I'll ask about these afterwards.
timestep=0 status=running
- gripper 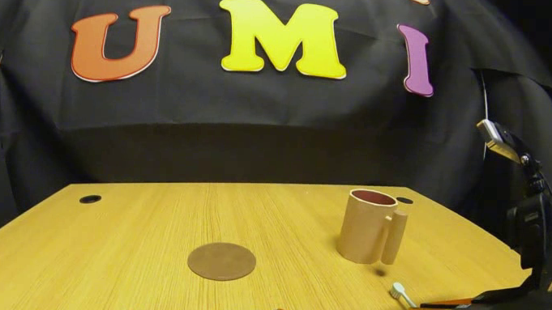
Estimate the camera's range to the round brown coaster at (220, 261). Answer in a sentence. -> The estimated depth of the round brown coaster at (220, 261) from the camera is 29 centimetres.
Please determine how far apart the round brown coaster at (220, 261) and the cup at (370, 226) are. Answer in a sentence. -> The round brown coaster at (220, 261) and the cup at (370, 226) are 20 centimetres apart.
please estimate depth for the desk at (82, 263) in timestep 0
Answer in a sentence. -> The desk at (82, 263) in timestep 0 is at a depth of 23 centimetres.
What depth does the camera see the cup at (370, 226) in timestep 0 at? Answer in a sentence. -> Seen from the camera, the cup at (370, 226) in timestep 0 lies at a depth of 31 centimetres.
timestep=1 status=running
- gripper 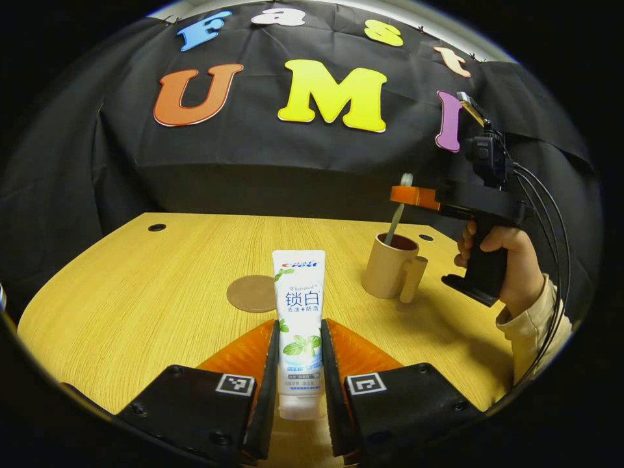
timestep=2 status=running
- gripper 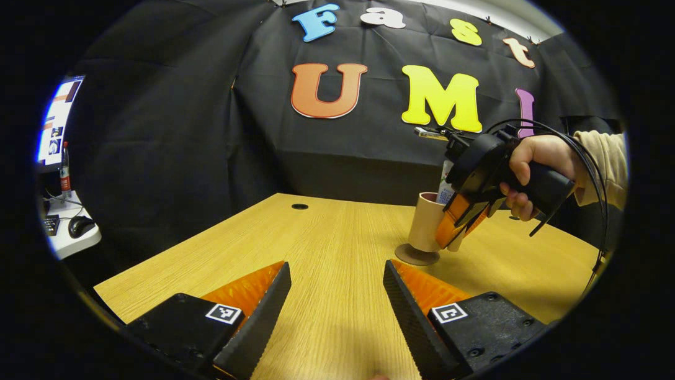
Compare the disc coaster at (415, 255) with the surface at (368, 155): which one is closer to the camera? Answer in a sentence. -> When the disc coaster at (415, 255) and the surface at (368, 155) are compared by distance to the camera, the closer is the disc coaster at (415, 255).
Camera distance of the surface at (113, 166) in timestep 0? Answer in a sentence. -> The surface at (113, 166) in timestep 0 is at a depth of 58 centimetres.
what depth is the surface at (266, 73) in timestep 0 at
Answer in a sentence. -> The distance between the lens and the surface at (266, 73) in timestep 0 is 67 centimetres.
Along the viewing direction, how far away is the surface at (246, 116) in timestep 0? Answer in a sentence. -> The photo places the surface at (246, 116) in timestep 0 at a depth of 65 centimetres.
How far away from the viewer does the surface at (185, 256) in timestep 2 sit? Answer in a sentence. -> The depth of the surface at (185, 256) in timestep 2 is 23 centimetres.
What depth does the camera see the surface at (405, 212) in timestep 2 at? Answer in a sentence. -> From the lens, the surface at (405, 212) in timestep 2 is about 61 centimetres away.
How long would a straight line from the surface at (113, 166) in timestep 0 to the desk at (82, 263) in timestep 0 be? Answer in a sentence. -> The distance of the surface at (113, 166) in timestep 0 from the desk at (82, 263) in timestep 0 is about 41 centimetres.
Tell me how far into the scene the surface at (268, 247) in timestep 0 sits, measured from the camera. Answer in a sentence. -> The z-distance from the camera to the surface at (268, 247) in timestep 0 is 35 centimetres.
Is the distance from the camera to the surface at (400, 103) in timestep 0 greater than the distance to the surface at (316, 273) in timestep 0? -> yes
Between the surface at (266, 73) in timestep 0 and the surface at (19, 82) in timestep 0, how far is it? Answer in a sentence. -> The direct distance between the surface at (19, 82) in timestep 0 and the surface at (266, 73) in timestep 0 works out to 69 centimetres.
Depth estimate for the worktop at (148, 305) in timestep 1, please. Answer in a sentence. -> The worktop at (148, 305) in timestep 1 lies at roughly 21 centimetres from the camera.
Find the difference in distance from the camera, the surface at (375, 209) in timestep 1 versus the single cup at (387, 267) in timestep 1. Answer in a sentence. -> The surface at (375, 209) in timestep 1 is farther from the camera than the single cup at (387, 267) in timestep 1 by 40 centimetres.
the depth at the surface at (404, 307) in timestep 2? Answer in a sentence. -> Measured from the camera, the surface at (404, 307) in timestep 2 is 9 centimetres away.
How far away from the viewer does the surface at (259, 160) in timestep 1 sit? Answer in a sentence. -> The surface at (259, 160) in timestep 1 appears at a camera distance of 55 centimetres.
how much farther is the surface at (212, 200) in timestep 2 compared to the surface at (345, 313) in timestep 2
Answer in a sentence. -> How much farther the surface at (212, 200) in timestep 2 is than the surface at (345, 313) in timestep 2 from the camera: 42 centimetres.
